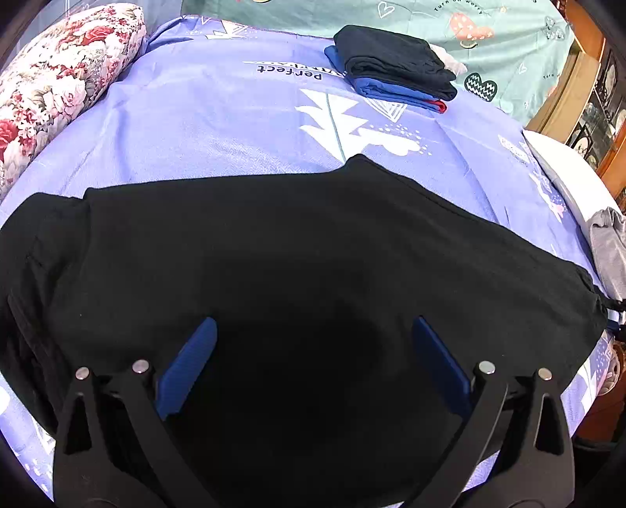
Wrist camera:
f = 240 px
[request] Could you estimate how far pixel column 255, row 154 is from the camera? Reply in plain English.
[reply] It's roughly 20.6 cm from the lens.
[request] Could you estimate how far the black pants at column 297, row 249 is from the camera? Reply in plain English.
[reply] It's roughly 14.4 cm from the lens.
[request] Could you estimate how far pixel column 491, row 104 is from the camera? Reply in plain English.
[reply] It's roughly 52.2 cm from the lens.
[request] Could you estimate how far pixel column 351, row 366 is from the camera? Reply in plain English.
[reply] It's roughly 12.1 cm from the lens.
[request] Could you estimate how far pixel column 218, row 103 is from the camera? Reply in plain English.
[reply] It's roughly 24.1 cm from the lens.
[request] Could you estimate how far pixel column 337, row 209 is from the camera? Reply in plain English.
[reply] It's roughly 16.0 cm from the lens.
